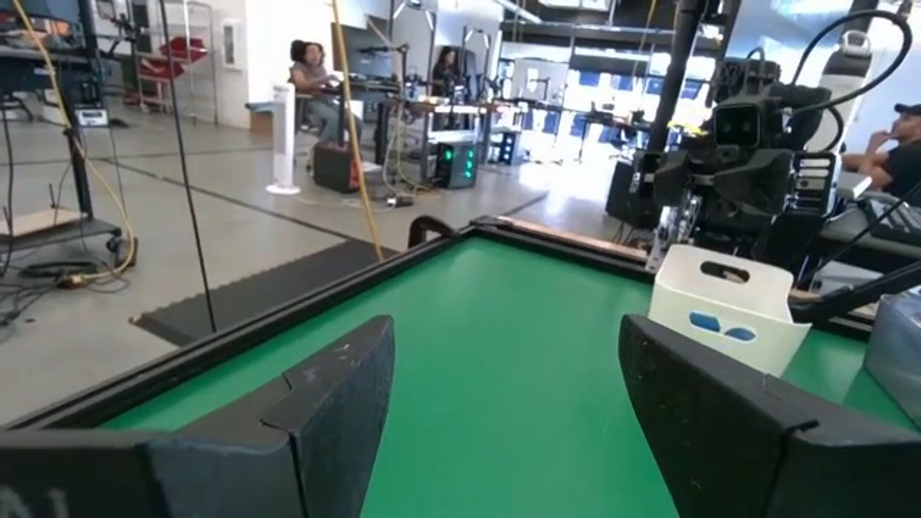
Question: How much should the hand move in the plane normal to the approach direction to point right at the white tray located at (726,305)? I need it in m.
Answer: Right 0.229 m, then down 0.126 m

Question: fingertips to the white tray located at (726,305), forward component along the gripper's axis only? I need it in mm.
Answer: Approximately 292 mm

